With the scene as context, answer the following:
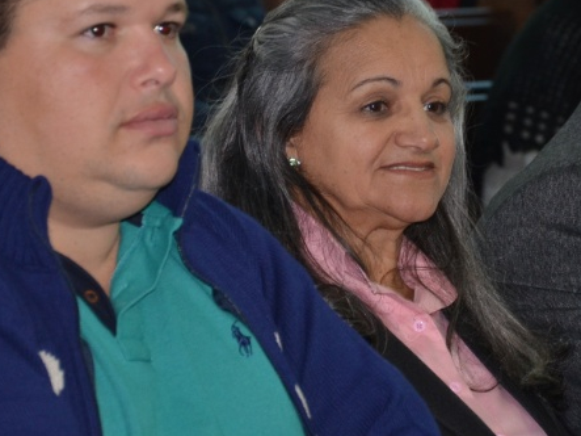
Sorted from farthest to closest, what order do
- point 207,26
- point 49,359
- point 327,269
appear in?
point 207,26
point 327,269
point 49,359

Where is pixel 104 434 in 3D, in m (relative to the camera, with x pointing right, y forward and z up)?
(-0.21, 1.70, -0.24)

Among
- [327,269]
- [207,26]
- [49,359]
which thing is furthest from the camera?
[207,26]

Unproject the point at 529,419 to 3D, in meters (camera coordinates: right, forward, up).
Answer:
(0.37, 2.32, -0.31)

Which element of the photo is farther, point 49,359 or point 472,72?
point 472,72

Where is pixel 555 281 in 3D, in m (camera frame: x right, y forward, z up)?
(0.43, 2.43, -0.10)

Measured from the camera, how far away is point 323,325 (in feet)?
6.47

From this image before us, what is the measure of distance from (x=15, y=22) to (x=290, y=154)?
76cm

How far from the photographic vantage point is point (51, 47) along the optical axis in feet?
5.62

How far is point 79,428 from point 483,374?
0.84 metres

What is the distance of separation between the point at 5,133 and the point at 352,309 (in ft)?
2.14

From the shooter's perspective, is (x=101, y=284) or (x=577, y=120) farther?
(x=577, y=120)

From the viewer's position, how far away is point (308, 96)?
2.37 m

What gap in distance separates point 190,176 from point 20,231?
1.04 feet

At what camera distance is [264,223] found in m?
2.32

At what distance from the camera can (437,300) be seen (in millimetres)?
2362

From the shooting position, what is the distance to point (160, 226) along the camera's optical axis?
1.92m

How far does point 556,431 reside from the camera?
2.31 metres

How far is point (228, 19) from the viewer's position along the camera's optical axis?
466 cm

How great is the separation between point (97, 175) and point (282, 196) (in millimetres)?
648

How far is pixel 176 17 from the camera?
71.5 inches

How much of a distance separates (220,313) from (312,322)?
0.48 ft

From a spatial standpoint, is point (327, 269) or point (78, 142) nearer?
point (78, 142)
